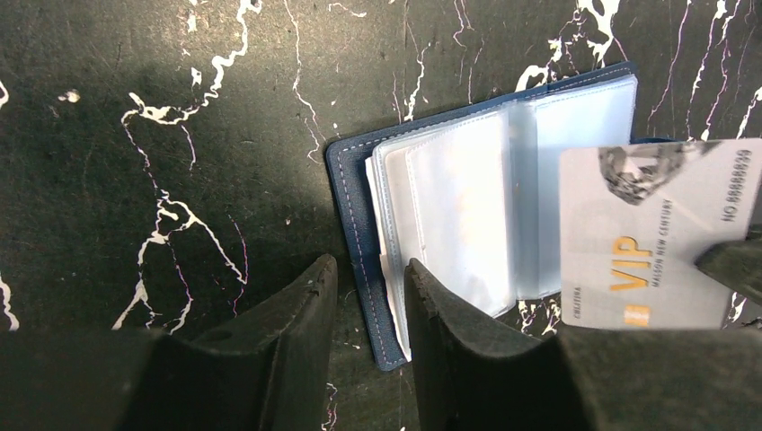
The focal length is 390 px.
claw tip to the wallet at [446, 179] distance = 45 mm
